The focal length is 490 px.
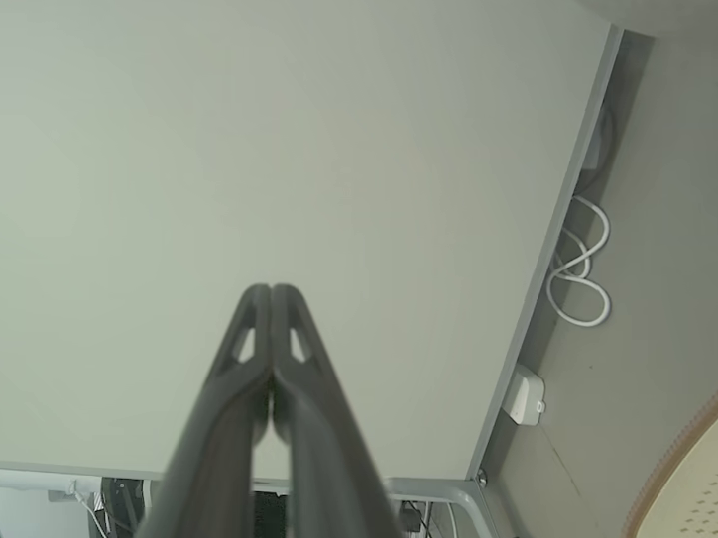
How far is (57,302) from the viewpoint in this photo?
746mm

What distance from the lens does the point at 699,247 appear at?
64.8 centimetres

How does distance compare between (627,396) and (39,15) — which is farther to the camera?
(627,396)

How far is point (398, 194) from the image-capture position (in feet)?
2.48

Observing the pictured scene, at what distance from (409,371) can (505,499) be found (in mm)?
392

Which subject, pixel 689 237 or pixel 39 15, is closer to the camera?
pixel 39 15

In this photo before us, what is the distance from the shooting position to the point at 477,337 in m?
0.90

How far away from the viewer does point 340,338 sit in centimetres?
85.6

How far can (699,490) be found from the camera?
482 millimetres

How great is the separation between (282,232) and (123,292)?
288 mm

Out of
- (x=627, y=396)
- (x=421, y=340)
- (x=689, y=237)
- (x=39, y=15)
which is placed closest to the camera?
(x=39, y=15)

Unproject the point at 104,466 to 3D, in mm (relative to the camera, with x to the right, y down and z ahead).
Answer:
(-521, 409, 919)

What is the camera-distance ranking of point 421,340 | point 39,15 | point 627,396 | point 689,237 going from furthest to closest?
point 421,340 → point 627,396 → point 689,237 → point 39,15

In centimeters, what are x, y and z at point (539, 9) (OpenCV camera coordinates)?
(23.2, -33.9, 67.2)

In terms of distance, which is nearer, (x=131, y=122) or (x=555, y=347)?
(x=131, y=122)

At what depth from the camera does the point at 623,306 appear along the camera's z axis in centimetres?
76.8

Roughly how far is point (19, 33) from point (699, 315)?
92.7 centimetres

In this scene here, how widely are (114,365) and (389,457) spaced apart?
57.2 centimetres

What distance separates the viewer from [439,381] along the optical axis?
0.93 metres

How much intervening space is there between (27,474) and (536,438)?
3.462 feet

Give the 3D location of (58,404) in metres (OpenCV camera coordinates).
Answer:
(-0.571, 0.260, 0.837)

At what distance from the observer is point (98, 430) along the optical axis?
0.88 m

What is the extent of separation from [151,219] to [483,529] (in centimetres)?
84.7
